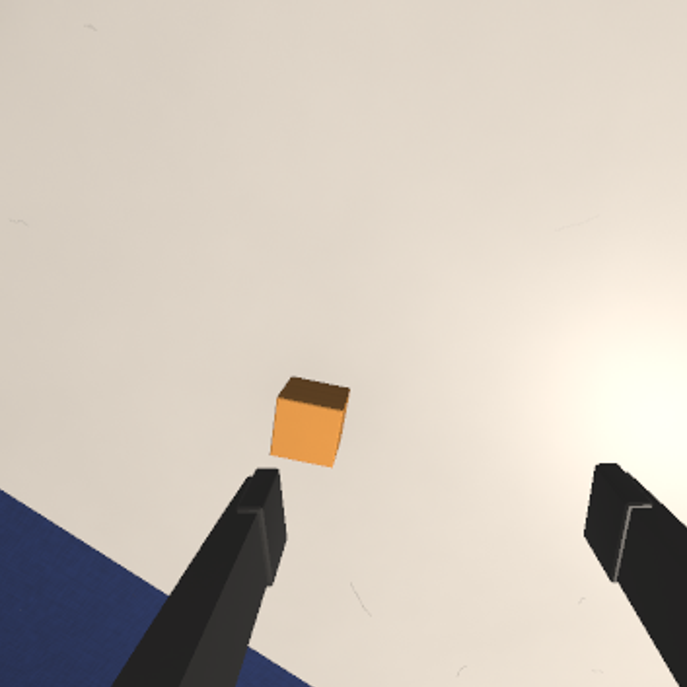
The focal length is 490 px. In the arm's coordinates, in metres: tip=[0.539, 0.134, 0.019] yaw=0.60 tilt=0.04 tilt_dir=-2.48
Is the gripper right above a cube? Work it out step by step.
Cube: pixel (310, 421)
Where the gripper would land: (426, 386)
Error right in the picture ≈ -0.041 m
Error up in the picture ≈ -0.005 m
Picture right, in the arm's axes = (cos(yaw), sin(yaw)) = (cos(0.60), sin(0.60)) = (0.825, 0.565)
Picture up, in the arm's axes = (-sin(yaw), cos(yaw)) = (-0.565, 0.825)
Move = error right · picture right + error up · picture up = -0.041 · (0.825, 0.565) + (-0.005) · (-0.565, 0.825) = (-0.031, -0.027) m
Target = tip + move = (0.539, 0.134) + (-0.031, -0.027) = (0.508, 0.107) m
Distance to move = √((-0.031)² + (-0.027)²) = 0.041 m
Lined up (within 0.02 m)? 0.041 ≥ 0.02, so no
